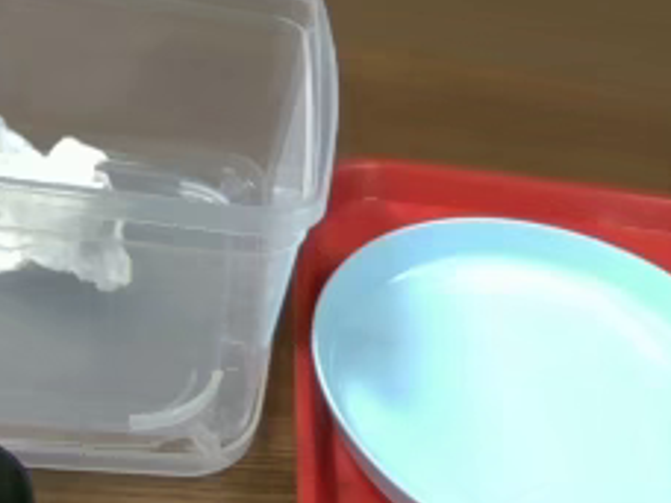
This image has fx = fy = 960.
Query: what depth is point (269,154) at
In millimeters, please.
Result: 441 millimeters
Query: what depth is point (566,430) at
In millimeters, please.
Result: 355 millimeters
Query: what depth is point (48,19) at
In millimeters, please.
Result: 403 millimeters
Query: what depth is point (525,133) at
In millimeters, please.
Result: 555 millimeters
